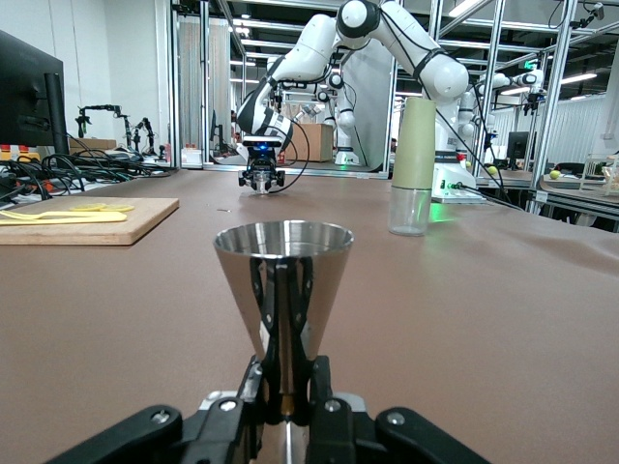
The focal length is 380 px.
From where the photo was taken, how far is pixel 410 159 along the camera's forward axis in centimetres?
63.8

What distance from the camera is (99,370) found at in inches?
9.30

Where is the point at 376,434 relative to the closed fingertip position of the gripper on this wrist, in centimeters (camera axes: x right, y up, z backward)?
(2.9, 0.4, 5.6)

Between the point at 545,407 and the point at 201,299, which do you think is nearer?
the point at 545,407

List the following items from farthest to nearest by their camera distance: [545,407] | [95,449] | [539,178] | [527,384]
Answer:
[539,178]
[527,384]
[545,407]
[95,449]

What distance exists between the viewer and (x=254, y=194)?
42.71 inches

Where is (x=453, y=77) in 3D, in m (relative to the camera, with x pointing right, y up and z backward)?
(0.383, 0.432, -1.017)

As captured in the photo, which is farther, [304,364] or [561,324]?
[561,324]

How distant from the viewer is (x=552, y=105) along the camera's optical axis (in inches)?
69.80

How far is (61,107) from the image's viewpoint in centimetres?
123.2

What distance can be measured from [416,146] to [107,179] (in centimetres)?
109.2

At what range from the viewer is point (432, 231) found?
2.321ft

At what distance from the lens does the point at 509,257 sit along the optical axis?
554 millimetres

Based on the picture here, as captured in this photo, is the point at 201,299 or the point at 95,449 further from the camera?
the point at 201,299

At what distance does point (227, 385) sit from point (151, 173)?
4.959 feet

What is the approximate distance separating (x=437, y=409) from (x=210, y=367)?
14.5 centimetres

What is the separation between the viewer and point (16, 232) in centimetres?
49.2

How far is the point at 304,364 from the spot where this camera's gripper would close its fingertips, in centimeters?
4.4

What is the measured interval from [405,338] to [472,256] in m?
0.30

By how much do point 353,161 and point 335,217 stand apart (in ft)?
7.74

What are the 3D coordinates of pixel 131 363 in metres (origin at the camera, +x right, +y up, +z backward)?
(-0.120, -0.085, -0.246)

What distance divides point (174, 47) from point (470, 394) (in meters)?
1.89

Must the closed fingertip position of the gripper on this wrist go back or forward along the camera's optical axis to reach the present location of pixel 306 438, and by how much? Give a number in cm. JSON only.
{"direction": "back", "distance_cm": 2.9}

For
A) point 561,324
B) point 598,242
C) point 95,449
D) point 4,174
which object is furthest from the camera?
point 4,174

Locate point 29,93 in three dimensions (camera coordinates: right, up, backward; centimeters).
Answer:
(-89.6, 45.1, -117.5)

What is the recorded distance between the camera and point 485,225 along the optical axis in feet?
2.63

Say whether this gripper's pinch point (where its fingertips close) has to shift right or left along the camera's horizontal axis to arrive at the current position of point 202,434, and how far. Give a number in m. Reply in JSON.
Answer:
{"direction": "left", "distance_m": 0.019}
